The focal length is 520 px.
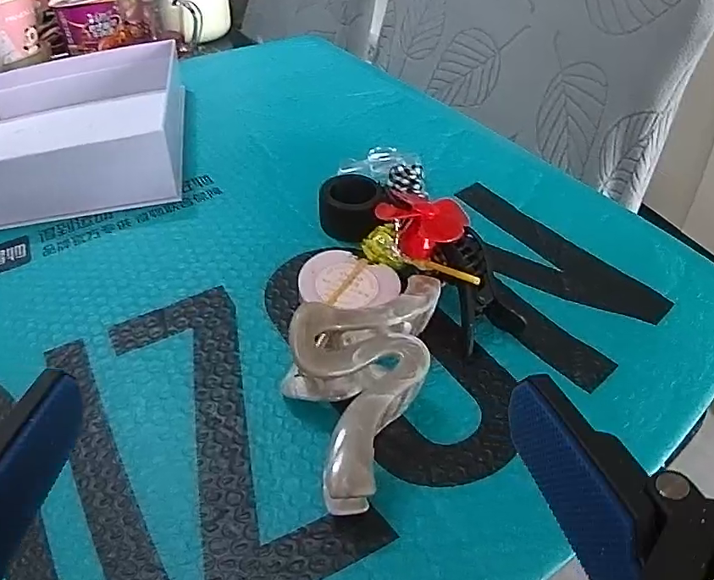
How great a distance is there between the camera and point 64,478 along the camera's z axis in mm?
196

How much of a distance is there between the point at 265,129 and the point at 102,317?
23.3 cm

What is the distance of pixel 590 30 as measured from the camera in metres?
0.454

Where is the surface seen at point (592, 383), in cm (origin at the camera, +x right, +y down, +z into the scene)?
(11.7, 4.9, 23.6)

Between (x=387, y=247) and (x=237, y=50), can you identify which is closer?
(x=387, y=247)

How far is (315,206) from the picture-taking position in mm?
348

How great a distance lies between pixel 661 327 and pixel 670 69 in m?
0.289

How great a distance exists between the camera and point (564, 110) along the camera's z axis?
0.493 metres

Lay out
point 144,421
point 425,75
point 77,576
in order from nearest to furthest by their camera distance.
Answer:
point 77,576
point 144,421
point 425,75

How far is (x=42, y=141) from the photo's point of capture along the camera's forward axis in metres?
0.414

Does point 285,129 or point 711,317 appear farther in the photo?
point 285,129

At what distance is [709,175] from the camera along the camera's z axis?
4.196 feet

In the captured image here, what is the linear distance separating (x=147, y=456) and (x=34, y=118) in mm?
428

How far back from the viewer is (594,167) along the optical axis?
0.479 meters

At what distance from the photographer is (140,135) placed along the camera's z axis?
1.023 feet

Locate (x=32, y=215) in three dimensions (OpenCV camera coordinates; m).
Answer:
(-0.235, -0.049, 0.324)

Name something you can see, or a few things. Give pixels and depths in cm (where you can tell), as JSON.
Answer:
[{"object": "red bow clip", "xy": [421, 227], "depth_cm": 26.7}, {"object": "pink round tin", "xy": [347, 282], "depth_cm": 27.8}, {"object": "black ring", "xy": [352, 201]}, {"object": "open white box", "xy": [38, 141]}, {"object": "teal mat", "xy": [141, 328], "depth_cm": 26.3}]

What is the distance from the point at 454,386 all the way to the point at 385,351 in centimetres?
5.0
